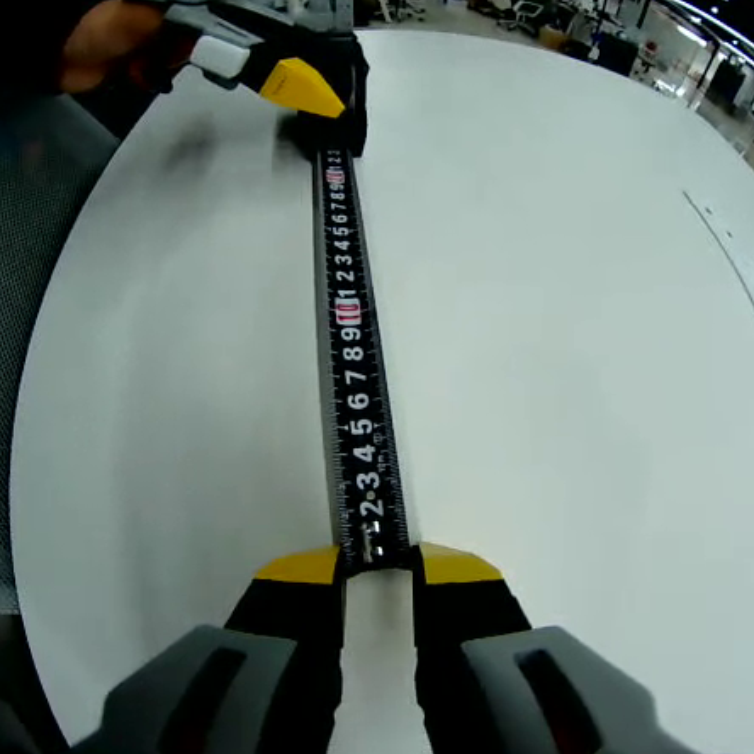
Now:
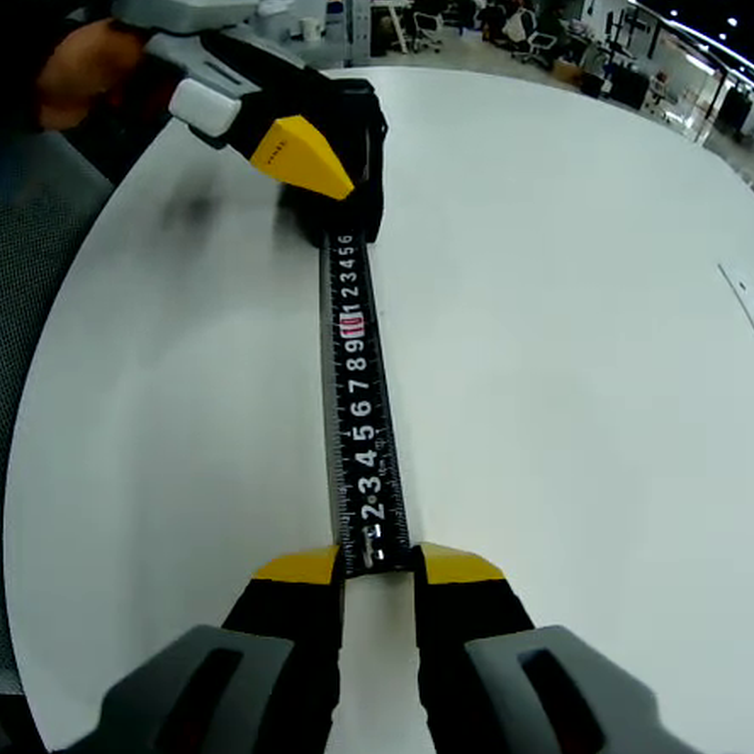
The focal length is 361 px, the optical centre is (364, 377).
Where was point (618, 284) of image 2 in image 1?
[583, 206]
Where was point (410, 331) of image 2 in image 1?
[388, 230]
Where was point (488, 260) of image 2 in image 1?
[459, 180]
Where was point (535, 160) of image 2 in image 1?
[509, 108]
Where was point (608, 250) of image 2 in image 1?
[575, 180]
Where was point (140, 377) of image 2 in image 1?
[147, 280]
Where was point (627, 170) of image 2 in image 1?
[601, 122]
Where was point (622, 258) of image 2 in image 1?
[588, 187]
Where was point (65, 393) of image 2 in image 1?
[74, 305]
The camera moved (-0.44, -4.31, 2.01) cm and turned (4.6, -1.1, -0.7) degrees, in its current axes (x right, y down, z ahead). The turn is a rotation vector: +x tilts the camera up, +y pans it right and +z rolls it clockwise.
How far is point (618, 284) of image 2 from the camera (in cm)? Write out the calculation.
In image 1: (583, 206)
Lens distortion: too large to triangulate
Depth ≈ 18.7 cm
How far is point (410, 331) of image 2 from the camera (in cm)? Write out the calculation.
In image 1: (388, 230)
Lens distortion: too large to triangulate
Depth ≈ 16.9 cm
